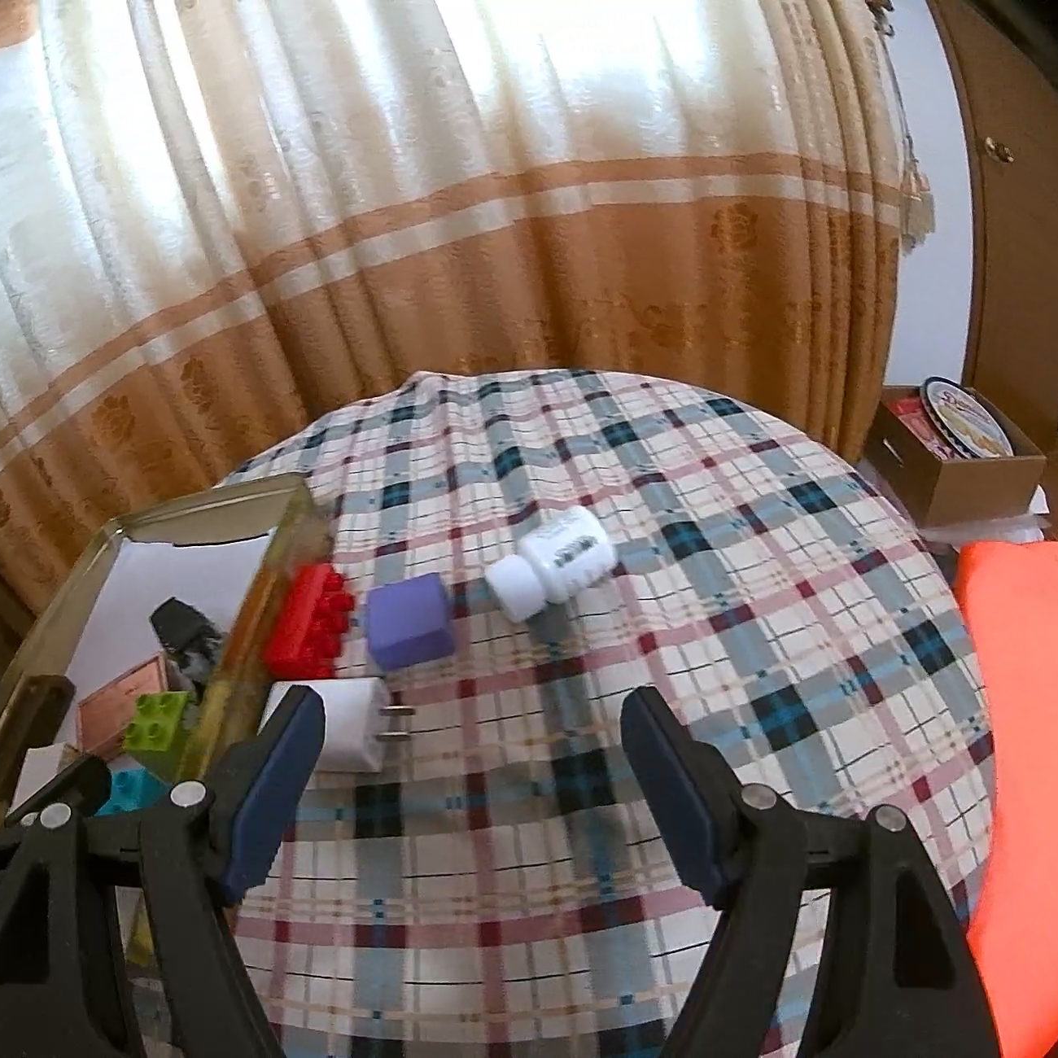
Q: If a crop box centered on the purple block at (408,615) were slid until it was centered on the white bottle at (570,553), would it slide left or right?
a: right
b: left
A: a
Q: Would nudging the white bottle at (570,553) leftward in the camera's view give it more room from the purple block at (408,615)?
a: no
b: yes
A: a
